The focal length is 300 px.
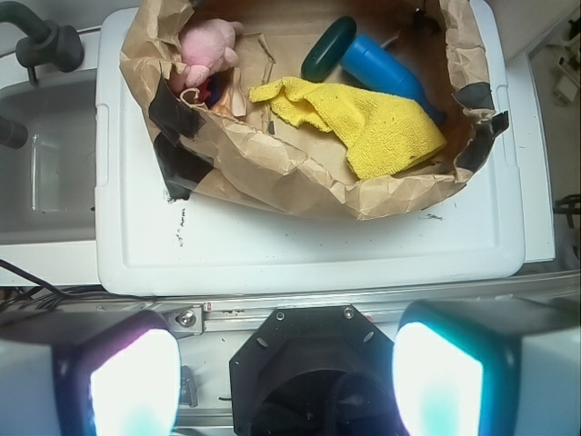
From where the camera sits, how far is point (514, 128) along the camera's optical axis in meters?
0.291

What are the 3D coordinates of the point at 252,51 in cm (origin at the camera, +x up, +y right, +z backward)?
(17.4, -2.5, -29.9)

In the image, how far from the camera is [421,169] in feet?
0.886

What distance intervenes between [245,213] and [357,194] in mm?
130

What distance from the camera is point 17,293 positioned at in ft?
1.025

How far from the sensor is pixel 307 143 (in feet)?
0.959

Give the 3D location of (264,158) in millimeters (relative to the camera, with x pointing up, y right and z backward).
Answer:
(39, -8, -185)

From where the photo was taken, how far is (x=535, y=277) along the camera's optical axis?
0.284 meters

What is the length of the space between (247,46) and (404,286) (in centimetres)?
28.6

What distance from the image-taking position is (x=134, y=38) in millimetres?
197

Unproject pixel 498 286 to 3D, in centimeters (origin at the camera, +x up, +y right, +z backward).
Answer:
(-6.4, 22.1, -28.4)

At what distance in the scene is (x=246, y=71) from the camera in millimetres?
298

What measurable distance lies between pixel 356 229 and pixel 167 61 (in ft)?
0.689

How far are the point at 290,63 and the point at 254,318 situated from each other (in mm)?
256

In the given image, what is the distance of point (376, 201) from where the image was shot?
0.187 m

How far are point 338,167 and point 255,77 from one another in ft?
0.403

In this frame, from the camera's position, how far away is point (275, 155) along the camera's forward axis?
0.184 metres
